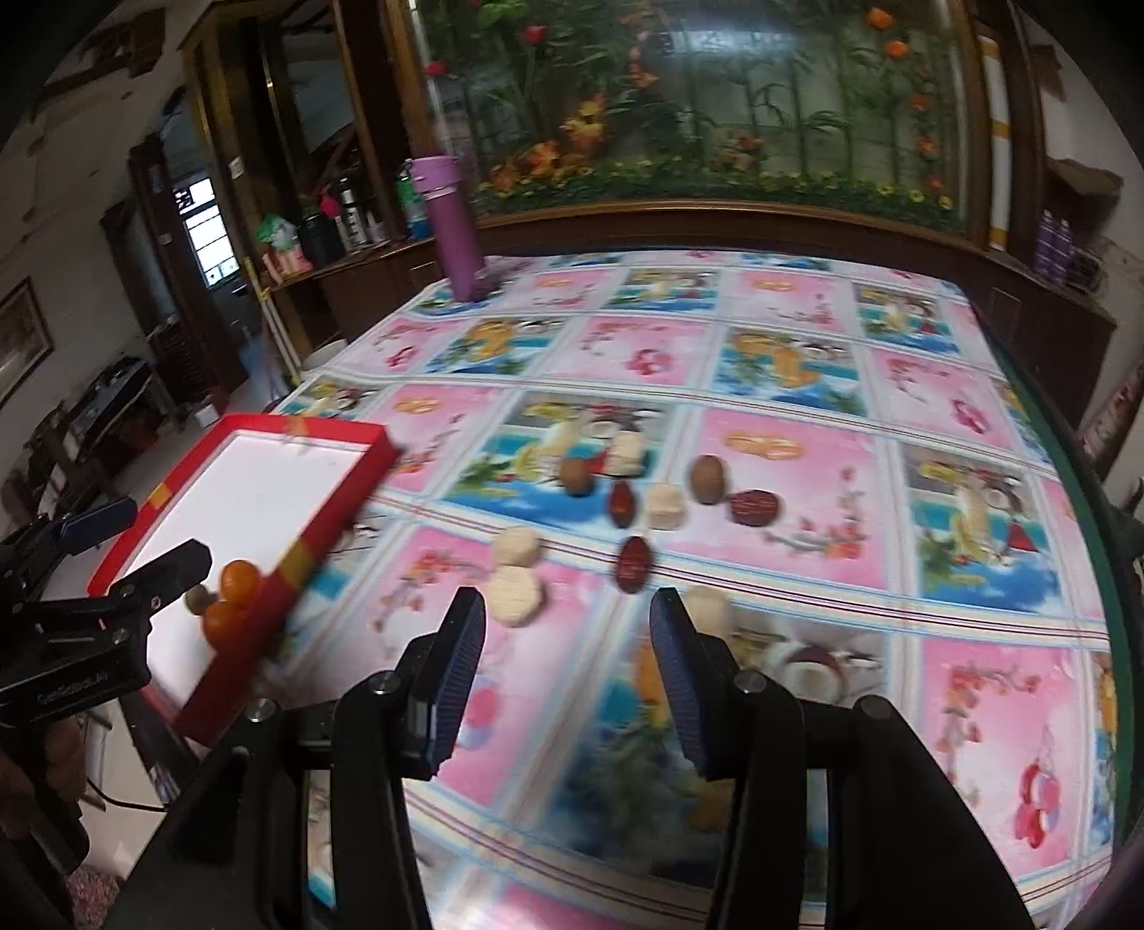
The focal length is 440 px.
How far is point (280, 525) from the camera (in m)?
0.28
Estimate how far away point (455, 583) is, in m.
0.23
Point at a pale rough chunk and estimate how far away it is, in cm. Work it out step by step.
Position in the image: (514, 595)
Endpoints: (514, 566), (514, 626)
Size in pixels = 626 - 566 = 60 px
Physical size ≈ 2.9 cm
Depth = focal length · physical size / size in pixels = 440 · 2.9 / 60 = 21.3 cm
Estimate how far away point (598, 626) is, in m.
0.20
